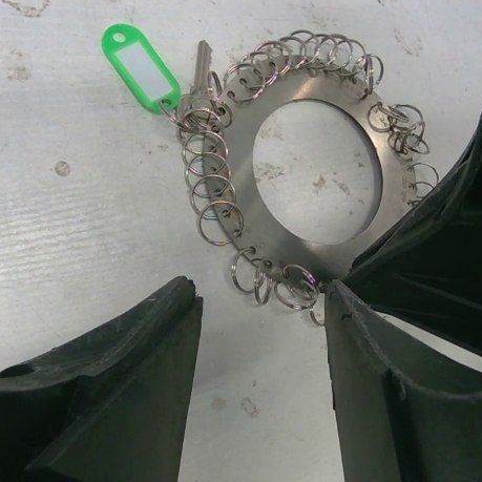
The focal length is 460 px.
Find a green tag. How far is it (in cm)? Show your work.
Position in the image: (133, 57)
Edges: (110, 26), (170, 108)
Apparent size = sqrt((170 - 110)^2 + (108 - 26)^2) = 102 px
Actual size: about 4.9 cm
Distance from the camera = focal length * actual size / apparent size = 460 * 4.9 / 102 = 22.1 cm
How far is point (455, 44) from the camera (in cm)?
33.3
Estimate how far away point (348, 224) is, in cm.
26.9
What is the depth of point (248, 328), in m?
0.232
